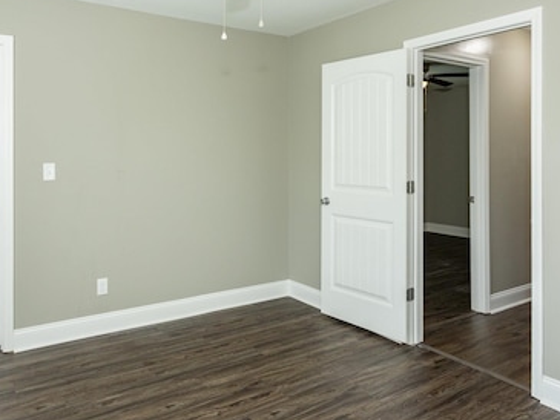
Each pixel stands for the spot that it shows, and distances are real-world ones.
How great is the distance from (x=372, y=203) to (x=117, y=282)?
2.07 m

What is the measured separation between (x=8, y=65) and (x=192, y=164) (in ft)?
5.11

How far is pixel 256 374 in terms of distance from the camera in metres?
3.10

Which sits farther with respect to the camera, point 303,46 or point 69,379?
point 303,46

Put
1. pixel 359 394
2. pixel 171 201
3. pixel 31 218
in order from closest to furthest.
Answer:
pixel 359 394
pixel 31 218
pixel 171 201

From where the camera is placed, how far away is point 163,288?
4.03m

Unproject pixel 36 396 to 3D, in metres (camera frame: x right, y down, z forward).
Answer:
(-1.39, 1.05, 2.81)

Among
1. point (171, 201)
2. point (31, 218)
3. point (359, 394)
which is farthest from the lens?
point (171, 201)

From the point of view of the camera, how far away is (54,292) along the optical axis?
354 centimetres

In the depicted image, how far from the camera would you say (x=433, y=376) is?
3.10m

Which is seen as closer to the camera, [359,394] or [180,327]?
[359,394]

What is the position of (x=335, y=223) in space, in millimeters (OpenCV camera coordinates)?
(458, 98, 4057)

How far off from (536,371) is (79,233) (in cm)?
312

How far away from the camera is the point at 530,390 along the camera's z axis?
291 cm

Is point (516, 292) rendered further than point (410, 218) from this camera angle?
Yes

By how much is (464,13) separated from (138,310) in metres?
3.21

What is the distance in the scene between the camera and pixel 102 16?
11.6 feet

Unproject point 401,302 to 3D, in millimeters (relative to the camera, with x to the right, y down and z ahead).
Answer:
(870, 656, 3566)

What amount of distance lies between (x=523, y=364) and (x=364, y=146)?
181 centimetres

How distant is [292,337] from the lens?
12.1 feet

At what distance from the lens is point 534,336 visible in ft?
9.24

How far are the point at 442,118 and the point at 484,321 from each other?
515 centimetres

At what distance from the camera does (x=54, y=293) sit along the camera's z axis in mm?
3539
